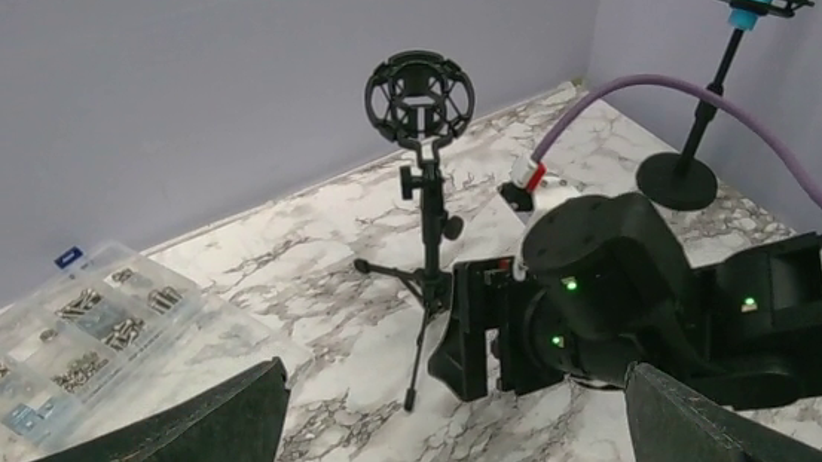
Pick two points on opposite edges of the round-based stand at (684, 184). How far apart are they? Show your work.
Physical size: about 10.8 cm
Endpoints: (638, 170), (716, 194)
Size in pixels = sqrt((716 - 638)^2 + (194 - 170)^2) = 82 px
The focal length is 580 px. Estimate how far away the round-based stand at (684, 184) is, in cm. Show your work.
Depth = focal length * physical size / size in pixels = 580 * 10.8 / 82 = 76.4 cm
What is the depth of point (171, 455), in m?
0.10
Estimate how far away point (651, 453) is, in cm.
12.9
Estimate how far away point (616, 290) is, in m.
0.30
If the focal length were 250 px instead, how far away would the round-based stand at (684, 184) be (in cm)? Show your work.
Depth = focal length * physical size / size in pixels = 250 * 10.8 / 82 = 32.9 cm
